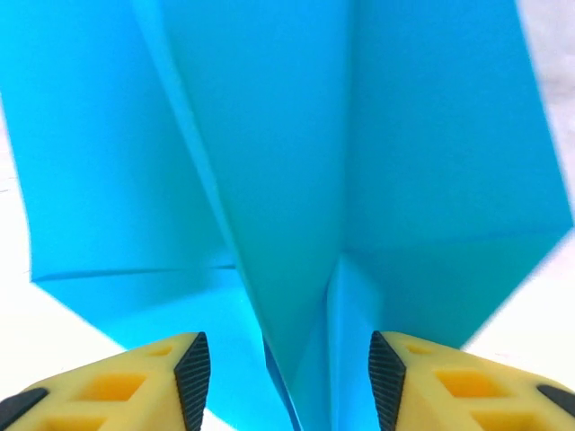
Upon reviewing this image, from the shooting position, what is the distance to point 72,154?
0.322ft

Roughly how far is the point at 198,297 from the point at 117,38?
0.077 m

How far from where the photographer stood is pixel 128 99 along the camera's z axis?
0.094 meters

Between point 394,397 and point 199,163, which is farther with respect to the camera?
point 199,163

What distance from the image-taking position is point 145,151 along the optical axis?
98mm

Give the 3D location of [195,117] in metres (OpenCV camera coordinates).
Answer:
(-0.022, -0.025, 0.088)

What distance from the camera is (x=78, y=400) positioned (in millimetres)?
60

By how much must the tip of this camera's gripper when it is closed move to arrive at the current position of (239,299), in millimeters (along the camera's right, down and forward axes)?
(-15, -9, 19)

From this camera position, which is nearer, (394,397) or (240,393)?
(394,397)

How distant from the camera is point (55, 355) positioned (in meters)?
0.124

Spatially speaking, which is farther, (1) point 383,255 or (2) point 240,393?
(2) point 240,393

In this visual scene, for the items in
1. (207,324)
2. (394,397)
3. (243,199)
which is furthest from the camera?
(207,324)

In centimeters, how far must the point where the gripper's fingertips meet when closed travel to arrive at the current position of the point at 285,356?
1.8

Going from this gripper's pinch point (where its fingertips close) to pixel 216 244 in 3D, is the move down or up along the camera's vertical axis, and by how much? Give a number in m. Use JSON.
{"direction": "up", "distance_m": 0.027}

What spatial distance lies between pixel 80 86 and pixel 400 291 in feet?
0.336

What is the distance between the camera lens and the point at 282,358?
109 mm

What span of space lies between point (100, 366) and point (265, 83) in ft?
0.238

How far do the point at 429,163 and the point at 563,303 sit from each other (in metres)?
0.067

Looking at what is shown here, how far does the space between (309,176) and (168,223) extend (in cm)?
4.4

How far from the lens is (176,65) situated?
0.277ft

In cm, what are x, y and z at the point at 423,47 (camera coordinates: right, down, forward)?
(3.3, -4.0, 8.2)

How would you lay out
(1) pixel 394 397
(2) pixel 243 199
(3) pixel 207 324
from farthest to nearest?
1. (3) pixel 207 324
2. (2) pixel 243 199
3. (1) pixel 394 397

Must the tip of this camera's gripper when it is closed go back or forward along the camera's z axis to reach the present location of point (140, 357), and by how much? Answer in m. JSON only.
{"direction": "back", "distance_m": 0.018}

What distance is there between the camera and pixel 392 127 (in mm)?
89

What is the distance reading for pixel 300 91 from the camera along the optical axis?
0.088m

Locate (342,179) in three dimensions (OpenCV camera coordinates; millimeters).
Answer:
(16, -10, 98)

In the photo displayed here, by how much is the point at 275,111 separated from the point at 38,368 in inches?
4.93
